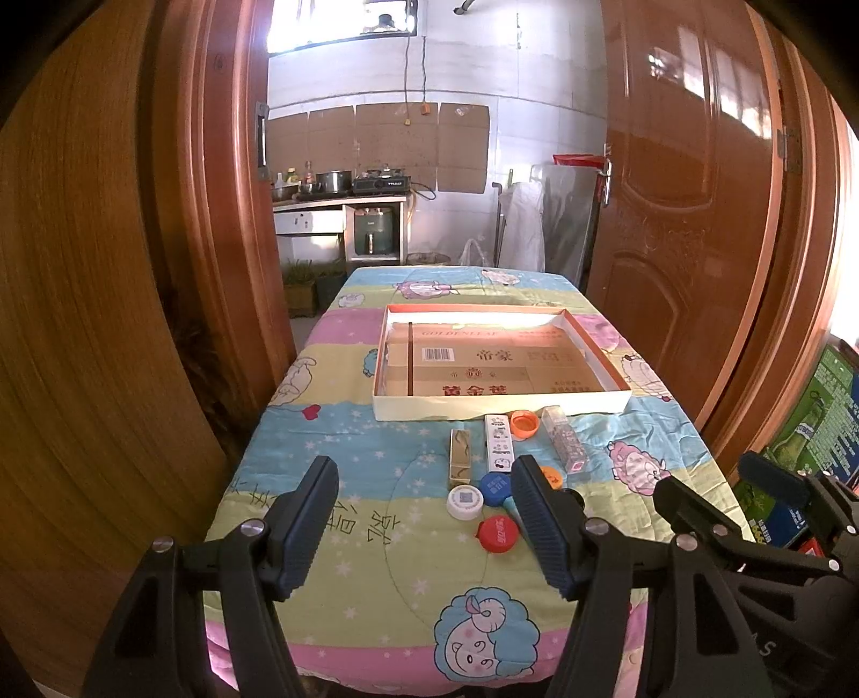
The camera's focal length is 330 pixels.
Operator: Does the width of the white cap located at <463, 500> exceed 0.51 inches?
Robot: Yes.
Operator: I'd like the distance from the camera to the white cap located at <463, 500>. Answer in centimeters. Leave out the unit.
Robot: 25.3
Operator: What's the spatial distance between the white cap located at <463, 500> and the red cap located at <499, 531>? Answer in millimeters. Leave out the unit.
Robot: 40
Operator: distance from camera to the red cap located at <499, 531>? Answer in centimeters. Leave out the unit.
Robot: 22.8
